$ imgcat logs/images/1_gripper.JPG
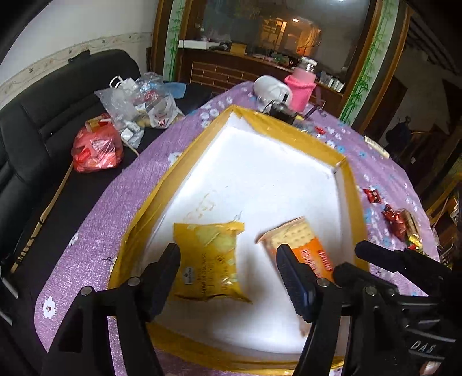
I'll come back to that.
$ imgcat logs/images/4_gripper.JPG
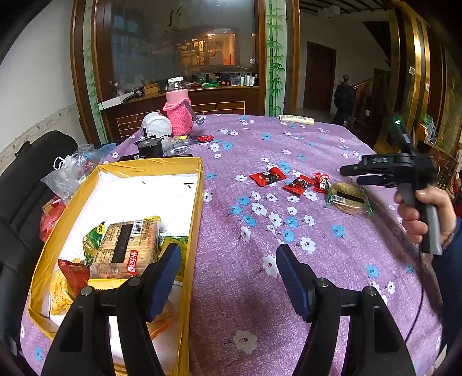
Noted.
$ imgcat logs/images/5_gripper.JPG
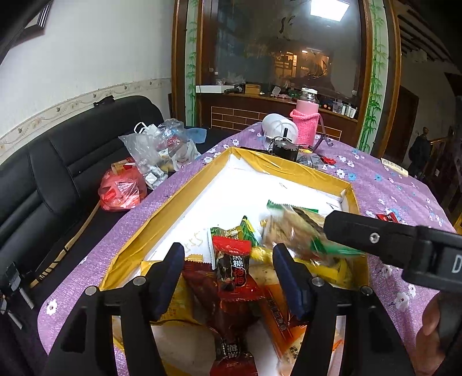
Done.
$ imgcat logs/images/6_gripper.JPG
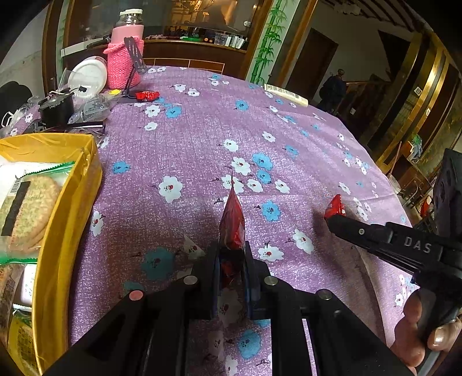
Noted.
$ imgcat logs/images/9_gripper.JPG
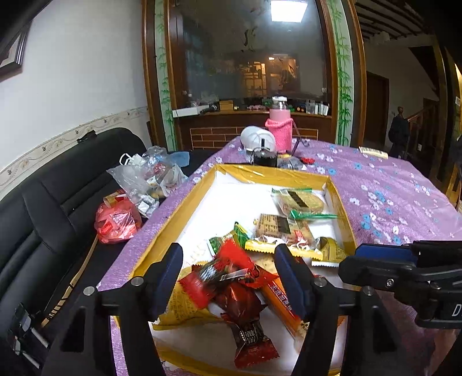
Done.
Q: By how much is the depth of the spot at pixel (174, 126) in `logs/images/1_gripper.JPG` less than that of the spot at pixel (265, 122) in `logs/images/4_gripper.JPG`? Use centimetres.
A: 31.5
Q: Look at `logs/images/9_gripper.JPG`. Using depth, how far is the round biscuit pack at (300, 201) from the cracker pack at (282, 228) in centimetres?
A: 8.6
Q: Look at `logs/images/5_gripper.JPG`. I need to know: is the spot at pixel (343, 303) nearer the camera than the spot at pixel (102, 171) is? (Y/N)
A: Y
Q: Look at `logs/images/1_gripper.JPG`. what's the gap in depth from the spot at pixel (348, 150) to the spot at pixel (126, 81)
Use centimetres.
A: 35.0
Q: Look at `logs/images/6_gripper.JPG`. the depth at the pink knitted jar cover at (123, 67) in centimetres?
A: 22.5
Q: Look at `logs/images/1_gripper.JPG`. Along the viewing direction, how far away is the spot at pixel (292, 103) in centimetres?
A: 43.7
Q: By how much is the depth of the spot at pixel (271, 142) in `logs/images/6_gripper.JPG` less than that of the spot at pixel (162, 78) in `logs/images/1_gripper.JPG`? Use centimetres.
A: 60.7
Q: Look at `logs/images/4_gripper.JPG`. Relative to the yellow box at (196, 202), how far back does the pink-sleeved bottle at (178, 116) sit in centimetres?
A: 24.5
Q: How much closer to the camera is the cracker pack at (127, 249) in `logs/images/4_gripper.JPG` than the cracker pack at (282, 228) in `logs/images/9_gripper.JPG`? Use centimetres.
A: 4.2
